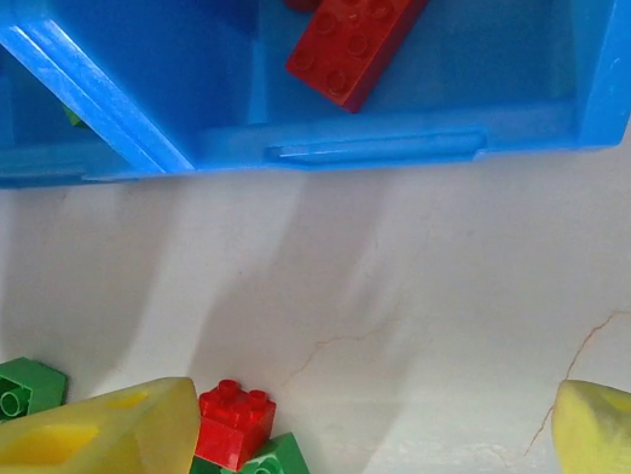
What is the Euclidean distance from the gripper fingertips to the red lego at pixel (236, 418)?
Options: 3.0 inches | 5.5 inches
5.5 inches
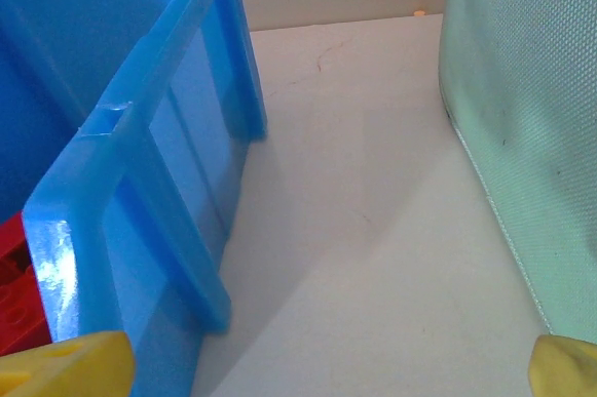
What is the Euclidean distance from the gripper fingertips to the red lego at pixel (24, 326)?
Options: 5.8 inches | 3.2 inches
5.8 inches
